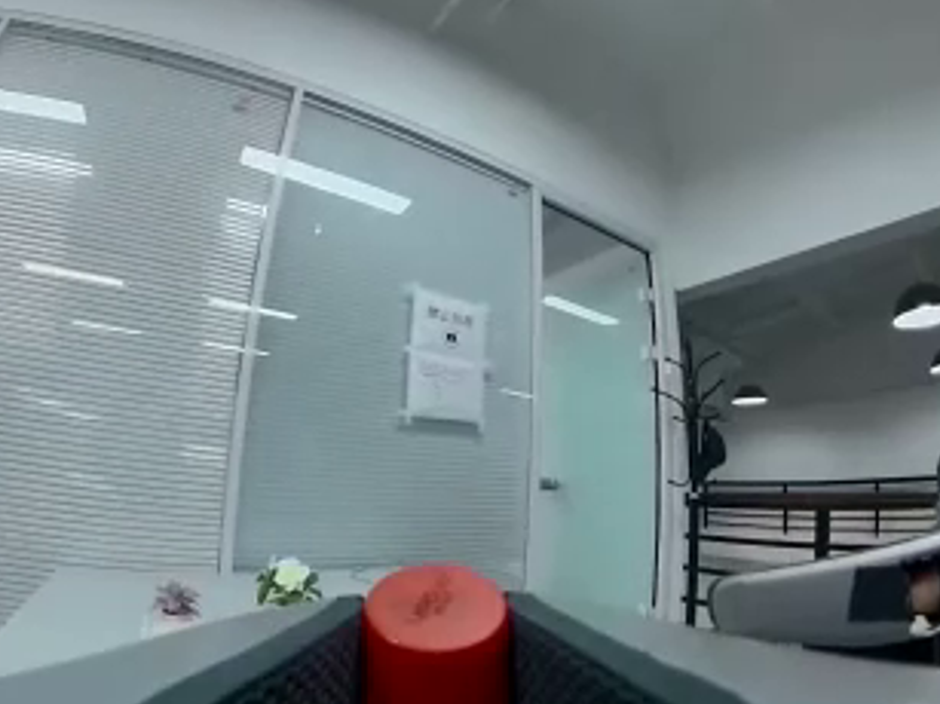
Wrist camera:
### From end to end, how long is the paper notice at (445, 359)? Measure in m.
0.45 metres.

### Say the depth of the paper notice at (445, 359). Measure in m.
1.63 metres.

